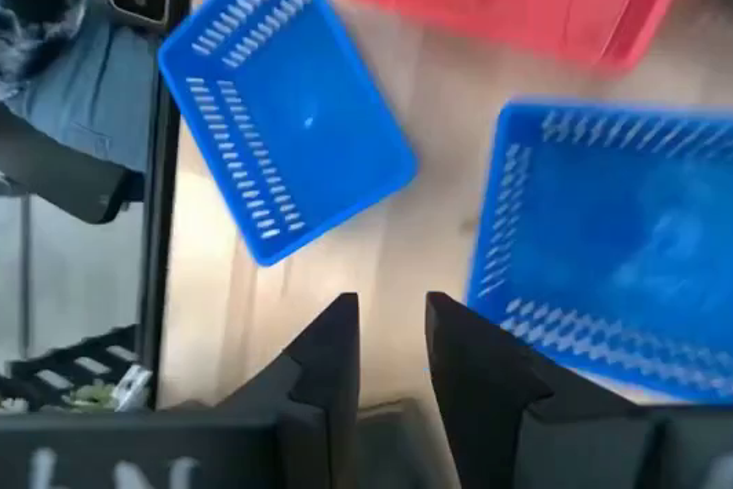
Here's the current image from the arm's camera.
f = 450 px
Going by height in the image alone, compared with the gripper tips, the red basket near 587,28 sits higher.
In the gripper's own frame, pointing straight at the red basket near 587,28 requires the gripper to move up.
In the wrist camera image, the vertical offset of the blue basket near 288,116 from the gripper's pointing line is 29 mm up.
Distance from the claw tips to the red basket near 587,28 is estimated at 203 mm.
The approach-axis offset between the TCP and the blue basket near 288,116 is 222 mm.
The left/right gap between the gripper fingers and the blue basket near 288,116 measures 57 mm to the left.
